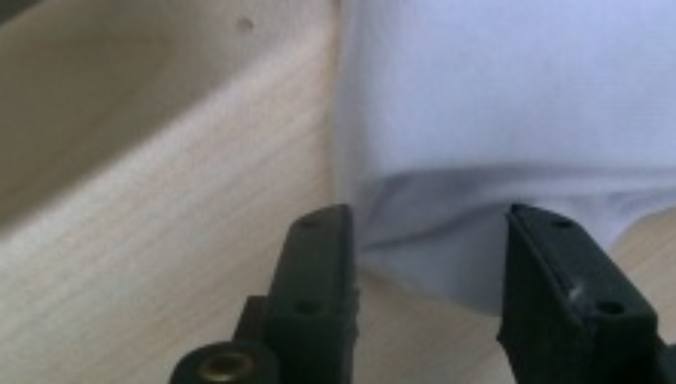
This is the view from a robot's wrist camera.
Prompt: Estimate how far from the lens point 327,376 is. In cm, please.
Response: Somewhere near 7.1 centimetres.

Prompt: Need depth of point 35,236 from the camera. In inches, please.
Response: Around 4.7 inches.

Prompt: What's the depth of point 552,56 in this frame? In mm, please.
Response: It's roughly 89 millimetres from the lens.

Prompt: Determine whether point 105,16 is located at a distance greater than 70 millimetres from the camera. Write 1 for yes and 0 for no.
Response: 1

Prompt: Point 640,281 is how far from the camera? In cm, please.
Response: Point 640,281 sits about 13.9 centimetres away.

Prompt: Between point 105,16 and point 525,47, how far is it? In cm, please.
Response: About 7.8 centimetres, straight-line.

